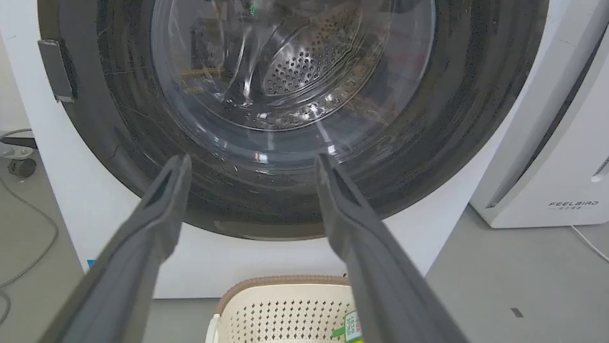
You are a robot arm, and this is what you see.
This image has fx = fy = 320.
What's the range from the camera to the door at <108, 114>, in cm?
The door at <108, 114> sits about 31.2 cm away.
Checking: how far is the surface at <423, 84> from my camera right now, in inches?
I'd estimate 15.1 in.
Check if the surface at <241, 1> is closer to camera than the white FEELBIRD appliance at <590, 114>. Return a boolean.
True
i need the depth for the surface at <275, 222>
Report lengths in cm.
That's 43.4 cm.
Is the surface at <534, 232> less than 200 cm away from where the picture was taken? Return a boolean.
True
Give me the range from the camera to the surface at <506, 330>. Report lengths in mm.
Depth: 673 mm.
